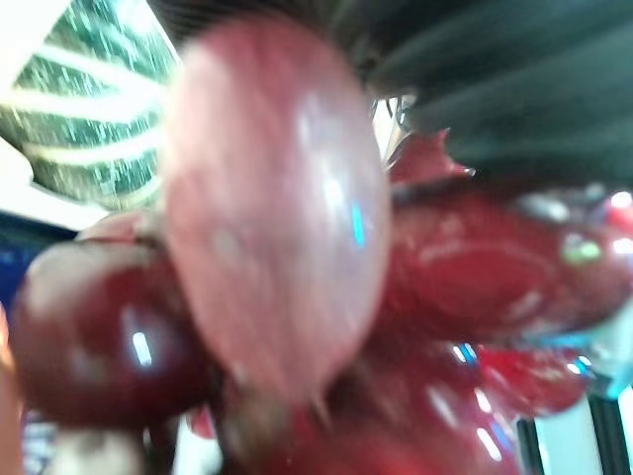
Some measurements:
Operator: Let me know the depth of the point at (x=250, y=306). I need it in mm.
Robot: around 62 millimetres
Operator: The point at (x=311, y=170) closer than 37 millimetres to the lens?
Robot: no
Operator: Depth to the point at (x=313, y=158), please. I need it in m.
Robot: around 0.053 metres
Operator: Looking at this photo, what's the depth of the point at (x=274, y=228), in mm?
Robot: around 56 millimetres
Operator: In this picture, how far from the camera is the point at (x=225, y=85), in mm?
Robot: around 58 millimetres
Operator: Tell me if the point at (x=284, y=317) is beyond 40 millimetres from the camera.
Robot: yes
